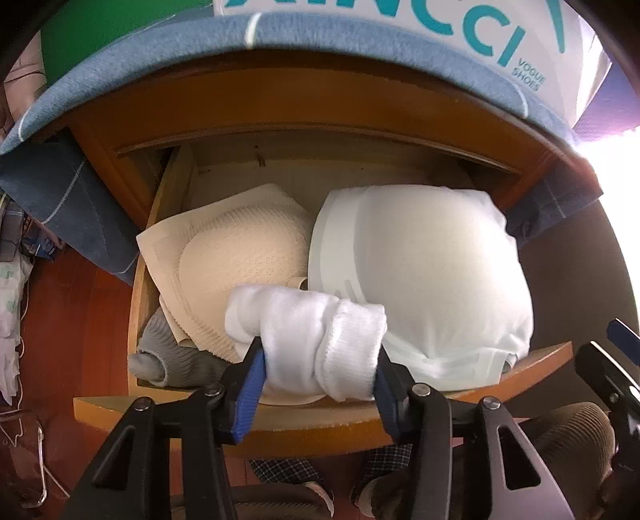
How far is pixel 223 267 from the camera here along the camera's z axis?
15.6 cm

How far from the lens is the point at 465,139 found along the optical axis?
15.0cm

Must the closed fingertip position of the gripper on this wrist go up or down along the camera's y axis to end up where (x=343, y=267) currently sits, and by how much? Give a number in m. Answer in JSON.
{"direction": "up", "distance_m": 0.039}

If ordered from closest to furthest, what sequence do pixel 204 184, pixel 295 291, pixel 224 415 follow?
pixel 224 415 → pixel 295 291 → pixel 204 184

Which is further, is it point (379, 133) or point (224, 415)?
point (379, 133)

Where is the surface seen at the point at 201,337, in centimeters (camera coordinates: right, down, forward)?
(-7.9, 4.4, 15.4)

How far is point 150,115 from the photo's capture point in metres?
0.11

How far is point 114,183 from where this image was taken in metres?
0.15

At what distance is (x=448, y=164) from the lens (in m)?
0.30

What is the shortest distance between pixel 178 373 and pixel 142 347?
32 mm

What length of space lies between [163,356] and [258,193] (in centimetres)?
15.6

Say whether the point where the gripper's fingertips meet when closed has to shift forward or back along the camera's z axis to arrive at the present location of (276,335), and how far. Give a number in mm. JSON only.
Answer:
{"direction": "back", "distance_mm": 24}

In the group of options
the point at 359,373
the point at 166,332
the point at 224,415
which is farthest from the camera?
the point at 166,332

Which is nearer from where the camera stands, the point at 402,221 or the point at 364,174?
the point at 402,221

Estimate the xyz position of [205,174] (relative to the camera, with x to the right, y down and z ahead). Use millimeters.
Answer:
(-148, -134, 285)

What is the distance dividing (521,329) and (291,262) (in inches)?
6.44

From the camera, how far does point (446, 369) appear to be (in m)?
0.12

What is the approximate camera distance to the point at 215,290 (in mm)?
154

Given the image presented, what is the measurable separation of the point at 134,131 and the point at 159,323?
144 millimetres

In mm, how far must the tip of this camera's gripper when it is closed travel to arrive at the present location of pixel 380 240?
68

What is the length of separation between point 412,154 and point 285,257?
0.894 ft

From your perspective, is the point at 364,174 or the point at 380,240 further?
the point at 364,174

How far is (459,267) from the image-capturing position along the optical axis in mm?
124

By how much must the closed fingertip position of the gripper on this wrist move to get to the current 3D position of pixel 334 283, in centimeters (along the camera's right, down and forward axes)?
(1.1, -3.0, 1.1)

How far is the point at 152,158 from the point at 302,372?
9.42 inches

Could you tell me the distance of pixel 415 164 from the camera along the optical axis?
0.32 m

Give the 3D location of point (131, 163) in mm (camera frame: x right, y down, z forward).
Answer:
(-162, -97, 153)
